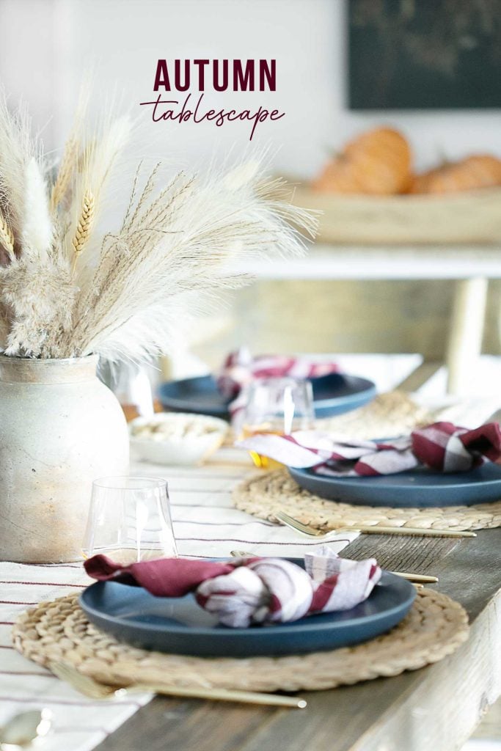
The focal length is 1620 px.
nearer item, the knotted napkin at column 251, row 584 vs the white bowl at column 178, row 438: The knotted napkin.
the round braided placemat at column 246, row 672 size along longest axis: 0.36m.
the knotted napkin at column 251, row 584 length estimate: 0.24m.
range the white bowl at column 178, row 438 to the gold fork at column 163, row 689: 0.97m.
